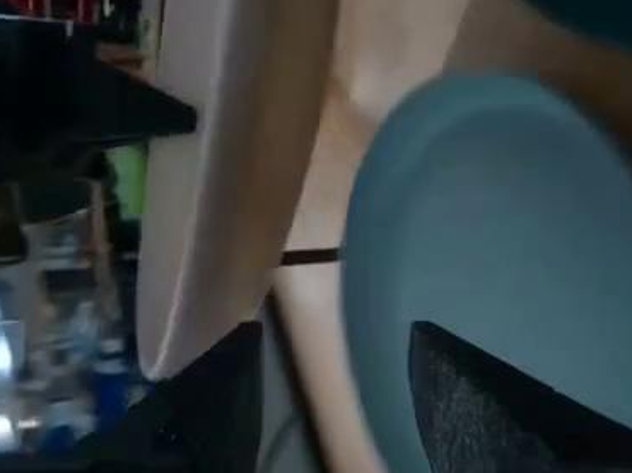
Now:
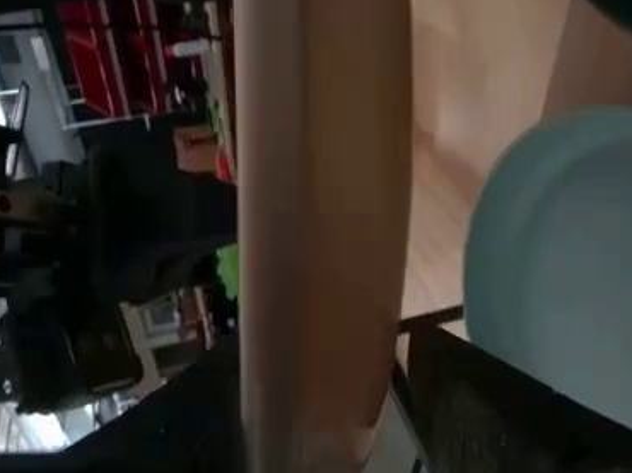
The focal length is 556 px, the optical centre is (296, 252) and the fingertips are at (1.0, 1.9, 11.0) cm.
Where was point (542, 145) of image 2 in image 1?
[430, 101]
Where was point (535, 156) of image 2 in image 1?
[423, 112]
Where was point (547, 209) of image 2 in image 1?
[425, 163]
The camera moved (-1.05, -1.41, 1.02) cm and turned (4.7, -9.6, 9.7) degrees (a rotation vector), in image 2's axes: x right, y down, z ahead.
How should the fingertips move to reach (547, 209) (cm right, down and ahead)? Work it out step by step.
Same point in image 1: (425, 163)
Lens distortion: small
Without the rotation = (425, 163) rotated by (-4.7, 9.6, -9.7) degrees = (511, 176)
Shift in x = 511 - 547 = -36 px
Pixels from centre = 511 - 296 = 215 px
Depth = (focal length * move right - pixels from centre * move ahead) / shift = (556 * (-1.05) - 215 * 1.02) / (-36) = (-583.8 - 219.3) / (-36) = -803.1 / (-36) = 22.3 cm
Right of the camera: about 10.2 cm
Down from the camera: about -1.8 cm
Offset = (right, down, depth) - fingertips = (10.2, -1.8, 22.3) - (1.0, 1.9, 11.0) = (9.2, -3.7, 11.3) cm
Would the fingertips close on that exact spot? no
